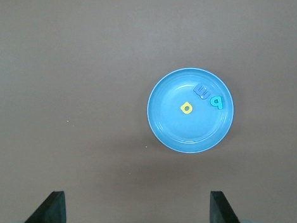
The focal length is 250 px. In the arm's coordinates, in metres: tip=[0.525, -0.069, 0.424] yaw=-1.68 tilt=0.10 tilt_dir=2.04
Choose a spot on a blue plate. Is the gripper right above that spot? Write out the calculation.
Blue plate: pixel (177, 133)
Where the gripper would land: (164, 105)
Offset right in the picture ~ 0.031 m
Offset up in the picture ~ -0.068 m
Picture right, in the arm's axes = (cos(yaw), sin(yaw)) = (cos(-1.68), sin(-1.68)) = (-0.109, -0.994)
Picture up, in the arm's axes = (-sin(yaw), cos(yaw)) = (0.994, -0.109)
Move = offset right * picture right + offset up * picture up = 0.031 * (-0.109, -0.994) + (-0.068) * (0.994, -0.109) = (-0.071, -0.023) m
Goal = tip + move = (0.525, -0.069) + (-0.071, -0.023) = (0.454, -0.092) m
Length of the move = sqrt((-0.071)**2 + (-0.023)**2) = 0.075 m
Lined up (within 0.02 m)? 0.075 >= 0.02, so no
